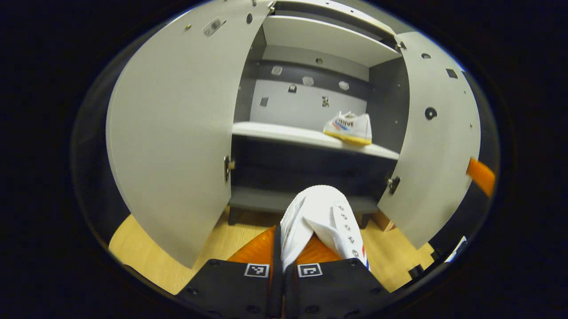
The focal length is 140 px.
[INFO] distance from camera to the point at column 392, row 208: 29.5 cm
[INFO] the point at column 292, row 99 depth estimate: 52.4 cm
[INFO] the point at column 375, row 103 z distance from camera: 45.1 cm
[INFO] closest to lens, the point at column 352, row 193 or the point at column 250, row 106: The point at column 352, row 193
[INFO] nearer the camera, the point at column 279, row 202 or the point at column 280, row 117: The point at column 279, row 202
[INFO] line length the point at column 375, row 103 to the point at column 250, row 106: 51.6 cm
